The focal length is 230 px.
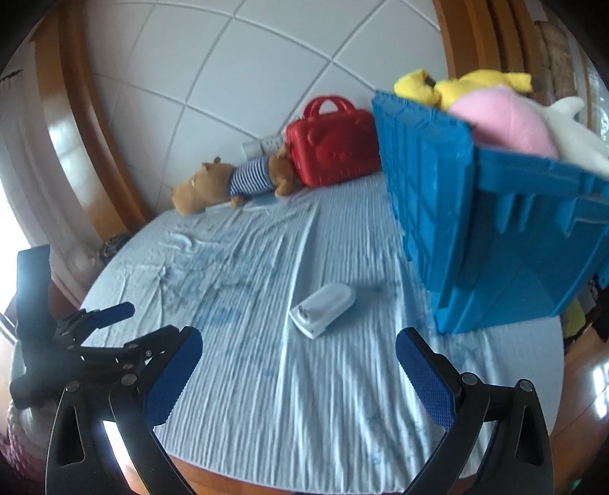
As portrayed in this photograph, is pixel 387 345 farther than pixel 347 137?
No

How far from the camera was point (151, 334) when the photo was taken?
154mm

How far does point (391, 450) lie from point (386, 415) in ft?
0.176

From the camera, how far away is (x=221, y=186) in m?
0.752

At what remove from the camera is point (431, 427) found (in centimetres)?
21.5

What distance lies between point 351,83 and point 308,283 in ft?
2.435

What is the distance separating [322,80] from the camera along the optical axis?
67.0 centimetres

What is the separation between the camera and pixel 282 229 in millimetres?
633

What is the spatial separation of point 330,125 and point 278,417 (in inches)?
28.73

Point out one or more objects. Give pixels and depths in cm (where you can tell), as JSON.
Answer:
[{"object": "white plush", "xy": [575, 130]}, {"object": "pink plush", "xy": [502, 118]}, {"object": "wooden floor", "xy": [586, 381]}, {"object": "yellow plush", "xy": [457, 88], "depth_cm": 23.0}]

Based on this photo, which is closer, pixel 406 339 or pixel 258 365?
pixel 406 339

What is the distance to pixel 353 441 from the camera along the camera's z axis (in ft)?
0.770

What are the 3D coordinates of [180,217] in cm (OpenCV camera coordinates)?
(-50.8, -18.2, 89.5)

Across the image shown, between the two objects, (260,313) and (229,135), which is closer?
(260,313)

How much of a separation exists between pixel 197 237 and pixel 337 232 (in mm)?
451

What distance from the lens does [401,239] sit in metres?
0.496

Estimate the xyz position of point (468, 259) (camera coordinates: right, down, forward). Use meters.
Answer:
(0.165, -0.001, 0.186)

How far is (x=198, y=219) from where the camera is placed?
32.28 inches
